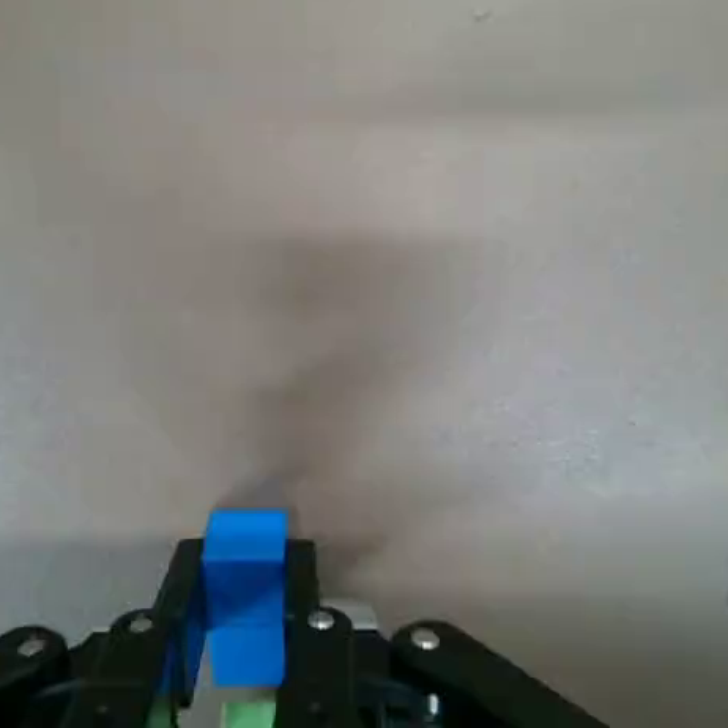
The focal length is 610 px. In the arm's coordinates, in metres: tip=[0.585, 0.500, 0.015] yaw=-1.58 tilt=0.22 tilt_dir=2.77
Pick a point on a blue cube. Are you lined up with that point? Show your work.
Blue cube: pixel (246, 579)
Spot straight below the gripper: (250, 566)
Offset right in the picture ≈ 0.002 m
Offset up in the picture ≈ 0.013 m (measured parallel to the ground, though from here the point appears below the landing spot)
Picture right, in the arm's axes = (cos(yaw), sin(yaw)) = (cos(-1.58), sin(-1.58)) = (-0.009, -1.000)
Picture up, in the arm's axes = (-sin(yaw), cos(yaw)) = (1.000, -0.009)
Move = offset right × picture right + offset up × picture up = 0.002 × (-0.009, -1.000) + 0.013 × (1.000, -0.009) = (0.013, -0.002) m
Target = tip + move = (0.585, 0.500) + (0.013, -0.002) = (0.598, 0.498) m
Distance to move = √(0.013² + (-0.002)²) = 0.013 m
Lined up (within 0.02 m)? 0.013 < 0.02, so yes
